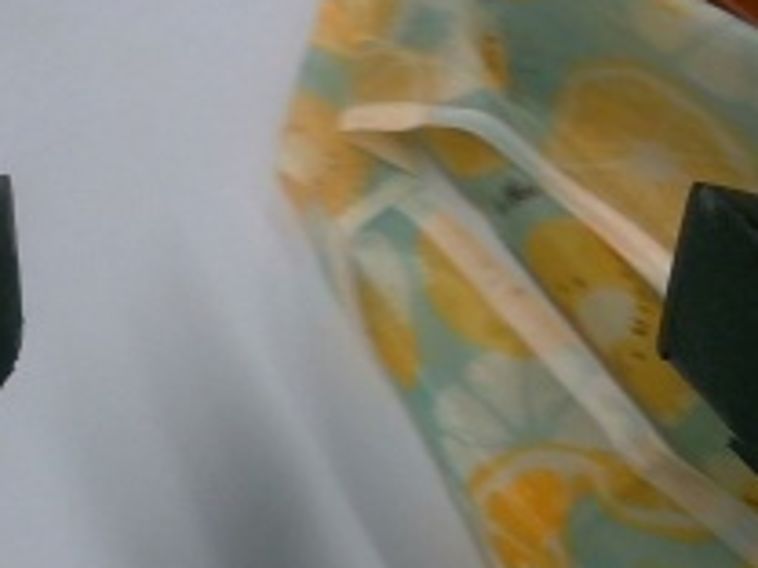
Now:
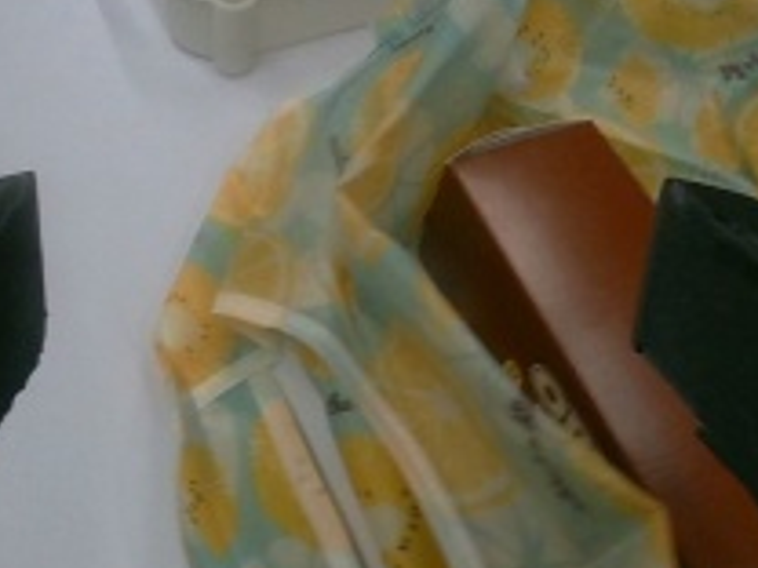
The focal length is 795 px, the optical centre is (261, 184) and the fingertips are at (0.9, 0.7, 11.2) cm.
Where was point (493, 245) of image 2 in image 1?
out of view
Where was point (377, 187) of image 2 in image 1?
out of view
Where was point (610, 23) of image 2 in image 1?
out of view
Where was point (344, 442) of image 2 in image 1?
[531, 235]
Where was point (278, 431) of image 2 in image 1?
[447, 242]
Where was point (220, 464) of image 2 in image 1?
[385, 292]
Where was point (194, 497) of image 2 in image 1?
[369, 328]
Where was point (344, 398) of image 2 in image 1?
[524, 185]
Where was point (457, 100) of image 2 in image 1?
out of view
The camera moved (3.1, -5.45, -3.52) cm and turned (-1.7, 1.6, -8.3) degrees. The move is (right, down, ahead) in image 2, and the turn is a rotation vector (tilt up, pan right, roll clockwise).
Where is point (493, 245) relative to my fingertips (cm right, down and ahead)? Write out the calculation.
Same point in image 1: out of view, so can't triangulate
Depth by eye ≈ 21.0 cm
Right of the camera = (x - centre x) × depth / focal length = (493 - 261) × 21.0 / 795 = 6.1 cm
Down from the camera = (y - centre y) × depth / focal length = (245 - 184) × 21.0 / 795 = 1.6 cm
Offset = (right, down, depth) - fingertips = (6.1, 1.6, 21.0) - (0.9, 0.7, 11.2) = (5.2, 0.9, 9.8) cm
If I closed now, would that point be between the fingertips? no
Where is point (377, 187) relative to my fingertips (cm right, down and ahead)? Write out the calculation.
Same point in image 1: out of view, so can't triangulate
Depth by eye ≈ 20.3 cm
Right of the camera = (x - centre x) × depth / focal length = (377 - 261) × 20.3 / 795 = 3.0 cm
Down from the camera = (y - centre y) × depth / focal length = (187 - 184) × 20.3 / 795 = 0.1 cm
Offset = (right, down, depth) - fingertips = (3.0, 0.1, 20.3) - (0.9, 0.7, 11.2) = (2.1, -0.6, 9.1) cm
If I closed now, would that point be between the fingertips? no
